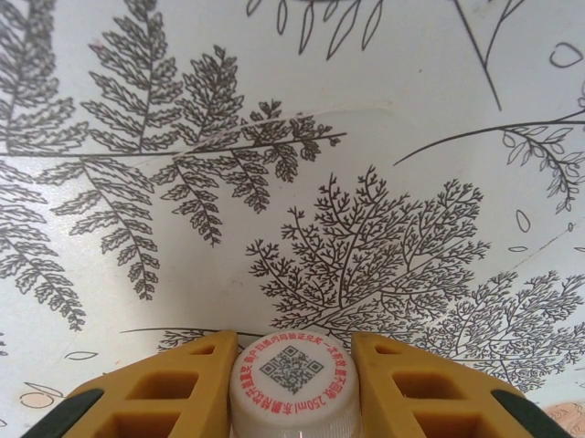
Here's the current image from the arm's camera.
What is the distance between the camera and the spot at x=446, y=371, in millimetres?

69 millimetres

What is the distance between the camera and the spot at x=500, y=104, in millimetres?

68 millimetres

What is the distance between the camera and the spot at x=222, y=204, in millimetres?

70 millimetres

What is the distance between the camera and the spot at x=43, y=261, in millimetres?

69 millimetres

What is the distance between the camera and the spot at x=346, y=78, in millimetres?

60 millimetres

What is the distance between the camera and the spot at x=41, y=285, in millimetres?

72 millimetres

